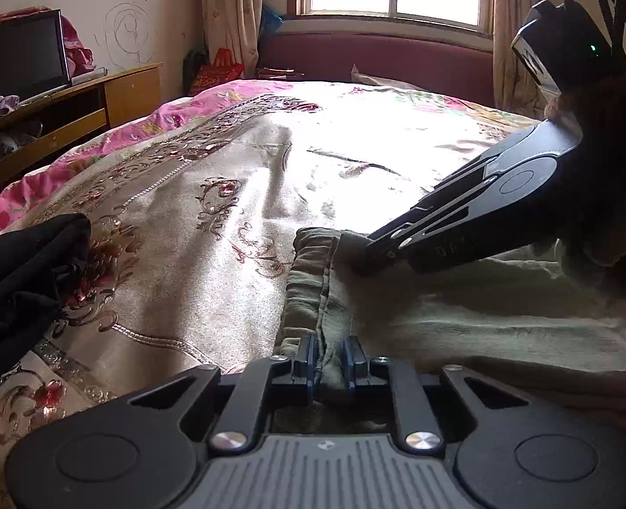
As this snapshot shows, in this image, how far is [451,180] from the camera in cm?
19.8

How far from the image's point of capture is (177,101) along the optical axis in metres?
0.950

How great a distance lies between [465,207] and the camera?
13.4 cm

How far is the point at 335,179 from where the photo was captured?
0.398m

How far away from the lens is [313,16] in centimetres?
194.3

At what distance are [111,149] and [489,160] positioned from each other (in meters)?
0.730

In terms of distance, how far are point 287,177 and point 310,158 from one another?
63mm

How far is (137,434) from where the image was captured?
0.056 metres

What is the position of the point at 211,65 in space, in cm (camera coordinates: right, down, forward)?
(-75.9, -140.1, 207.2)

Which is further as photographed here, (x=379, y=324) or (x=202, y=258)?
(x=202, y=258)

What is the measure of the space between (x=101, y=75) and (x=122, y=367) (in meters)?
1.608

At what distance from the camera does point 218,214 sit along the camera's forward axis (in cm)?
32.3

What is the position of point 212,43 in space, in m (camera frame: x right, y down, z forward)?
(-0.751, -1.554, 1.988)

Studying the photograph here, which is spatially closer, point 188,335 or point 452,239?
point 452,239

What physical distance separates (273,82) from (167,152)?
882mm

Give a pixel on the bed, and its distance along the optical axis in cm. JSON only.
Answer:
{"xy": [234, 180], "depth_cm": 37.9}

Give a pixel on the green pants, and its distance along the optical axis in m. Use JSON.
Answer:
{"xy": [456, 313], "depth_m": 0.190}

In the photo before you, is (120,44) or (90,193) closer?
(90,193)

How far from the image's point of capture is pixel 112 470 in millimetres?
43
